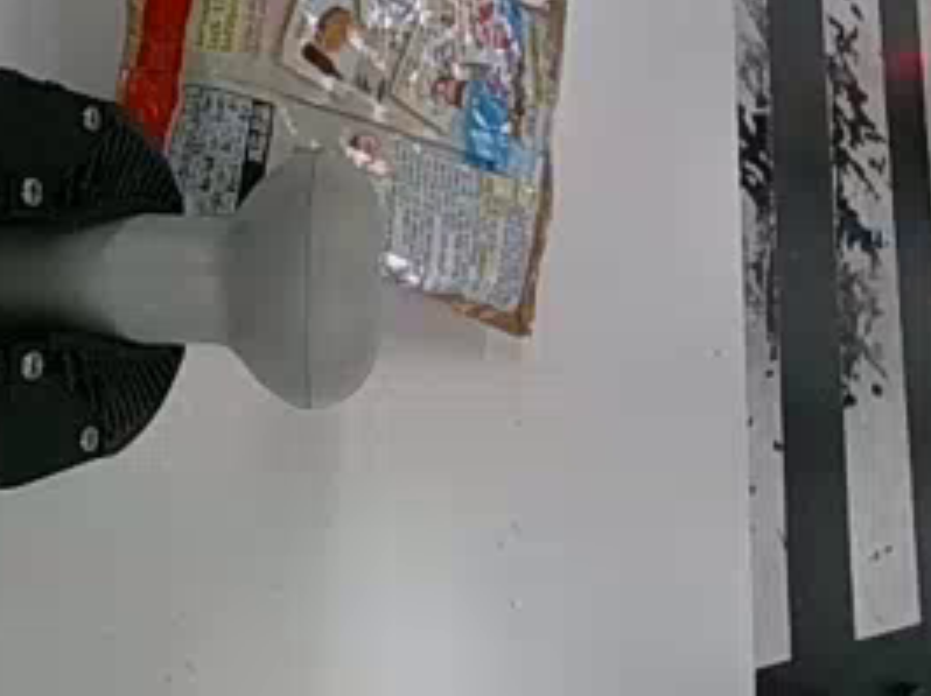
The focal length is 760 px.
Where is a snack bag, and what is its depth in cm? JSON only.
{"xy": [320, 36], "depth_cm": 28.8}
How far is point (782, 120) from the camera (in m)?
2.12
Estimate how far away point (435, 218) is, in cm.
32.2
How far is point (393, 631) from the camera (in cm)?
33.9
